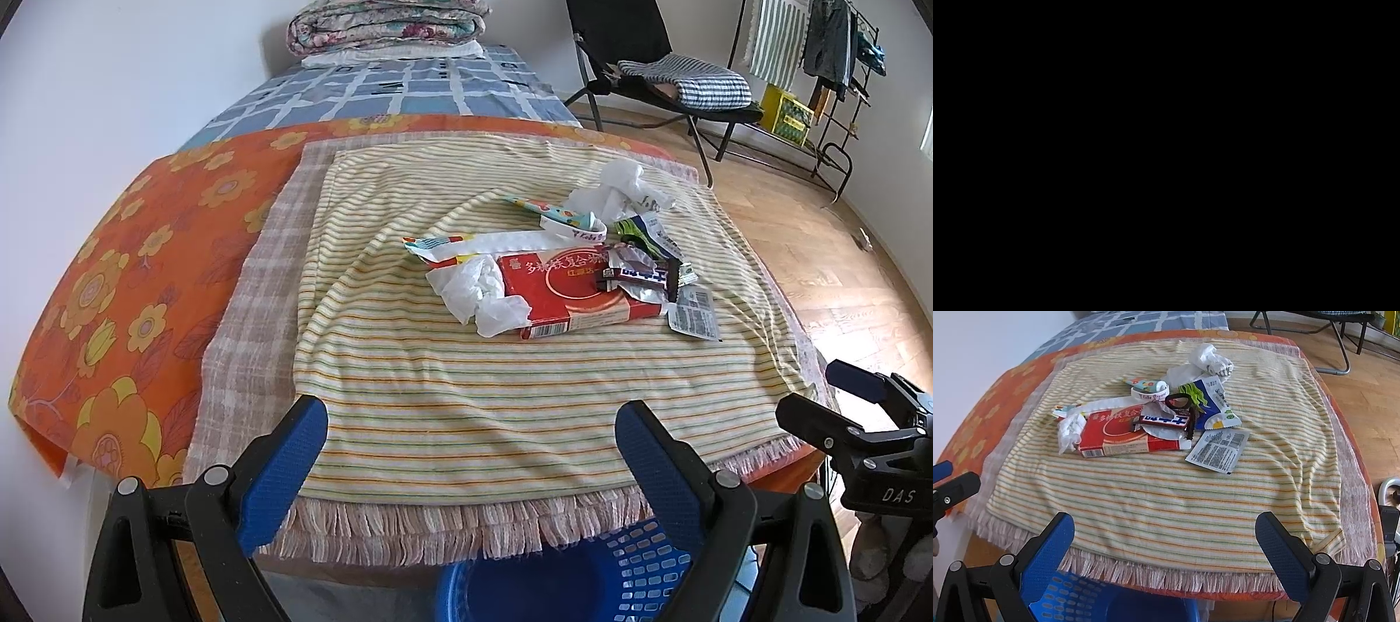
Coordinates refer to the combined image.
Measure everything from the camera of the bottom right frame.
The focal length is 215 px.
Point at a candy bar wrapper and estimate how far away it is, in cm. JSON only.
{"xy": [1165, 421], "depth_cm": 26.3}
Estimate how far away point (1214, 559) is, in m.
0.185
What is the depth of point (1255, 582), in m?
0.166
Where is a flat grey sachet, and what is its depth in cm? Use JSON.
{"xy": [1218, 449], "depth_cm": 26.1}
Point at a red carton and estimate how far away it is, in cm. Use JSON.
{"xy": [1127, 437], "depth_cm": 27.2}
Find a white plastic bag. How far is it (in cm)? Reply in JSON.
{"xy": [1209, 358], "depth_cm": 31.6}
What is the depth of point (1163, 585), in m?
0.180
